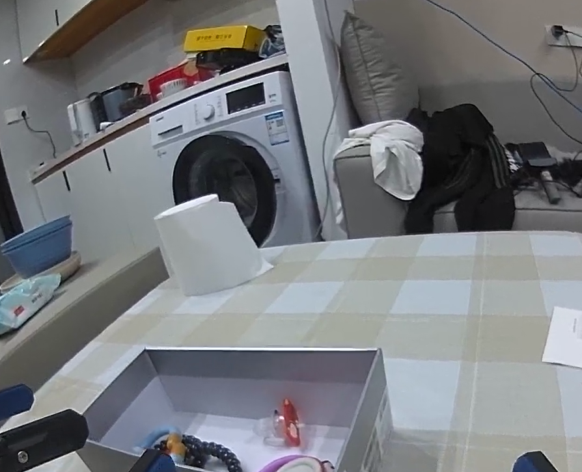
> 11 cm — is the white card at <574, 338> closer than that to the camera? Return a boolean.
false
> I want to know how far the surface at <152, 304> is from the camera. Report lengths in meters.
0.56 m
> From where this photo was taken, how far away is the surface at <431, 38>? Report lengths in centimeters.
147 cm
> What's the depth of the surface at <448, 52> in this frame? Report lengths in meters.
1.46 m
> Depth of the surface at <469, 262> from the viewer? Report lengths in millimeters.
434 mm
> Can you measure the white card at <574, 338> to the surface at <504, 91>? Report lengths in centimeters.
138 cm
